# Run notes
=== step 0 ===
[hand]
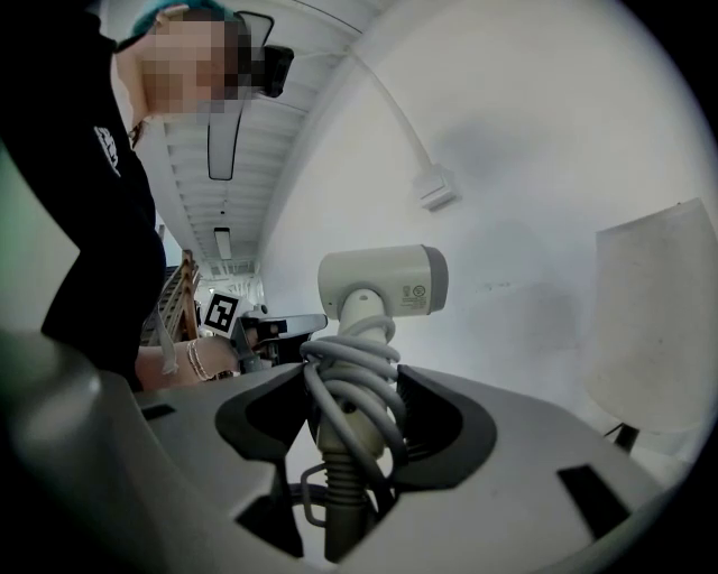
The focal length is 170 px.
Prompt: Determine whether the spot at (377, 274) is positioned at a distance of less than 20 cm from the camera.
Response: Yes

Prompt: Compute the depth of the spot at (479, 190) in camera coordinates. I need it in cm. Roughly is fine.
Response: 30 cm

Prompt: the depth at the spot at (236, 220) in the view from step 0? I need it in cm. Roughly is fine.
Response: 206 cm

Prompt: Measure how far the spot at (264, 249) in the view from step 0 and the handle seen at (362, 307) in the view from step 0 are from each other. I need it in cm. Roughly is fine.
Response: 273 cm

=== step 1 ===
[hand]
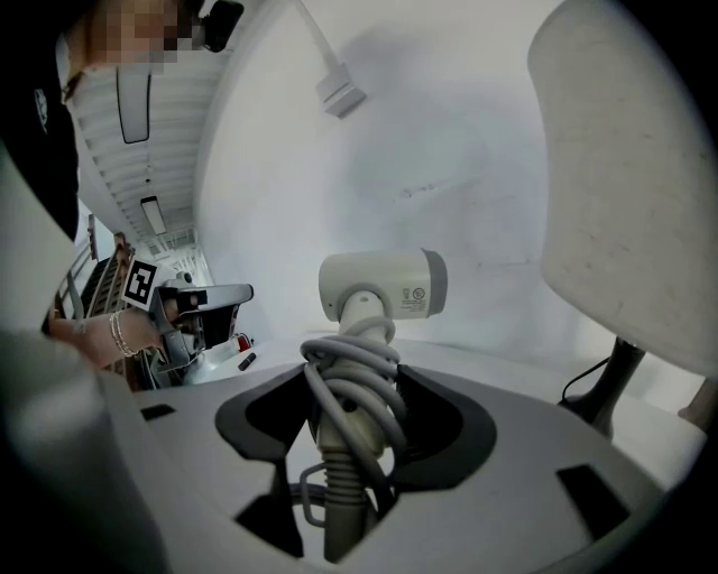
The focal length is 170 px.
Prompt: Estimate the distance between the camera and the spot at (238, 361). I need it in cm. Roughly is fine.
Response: 49 cm

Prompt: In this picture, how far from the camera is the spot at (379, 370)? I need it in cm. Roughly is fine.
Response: 10 cm

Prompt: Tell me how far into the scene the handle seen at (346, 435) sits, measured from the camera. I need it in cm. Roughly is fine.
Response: 7 cm

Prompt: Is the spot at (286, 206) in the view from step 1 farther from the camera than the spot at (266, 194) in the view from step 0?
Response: No

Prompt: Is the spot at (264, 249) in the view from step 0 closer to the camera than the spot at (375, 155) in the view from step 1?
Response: No

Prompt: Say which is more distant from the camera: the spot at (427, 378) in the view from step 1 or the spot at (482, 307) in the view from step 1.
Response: The spot at (482, 307) in the view from step 1

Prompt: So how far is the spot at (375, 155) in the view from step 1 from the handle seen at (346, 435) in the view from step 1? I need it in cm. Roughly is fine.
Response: 39 cm

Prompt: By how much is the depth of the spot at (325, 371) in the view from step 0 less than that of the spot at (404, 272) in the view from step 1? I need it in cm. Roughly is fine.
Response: 5 cm

